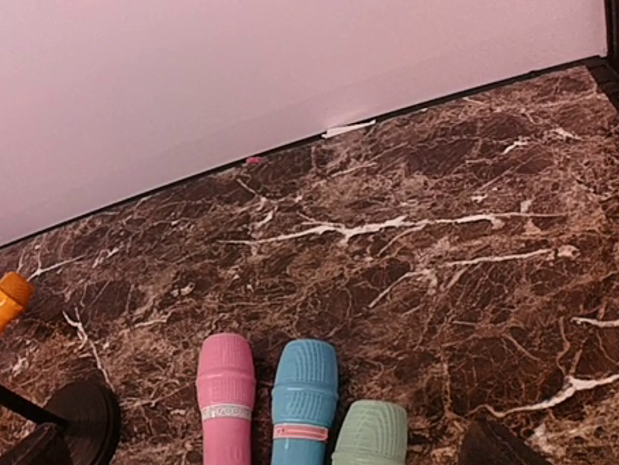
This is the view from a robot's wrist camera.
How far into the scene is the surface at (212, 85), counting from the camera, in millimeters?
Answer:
about 505 millimetres
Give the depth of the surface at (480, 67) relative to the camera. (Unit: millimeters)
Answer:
about 474 millimetres
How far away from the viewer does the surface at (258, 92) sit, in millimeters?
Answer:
about 512 millimetres
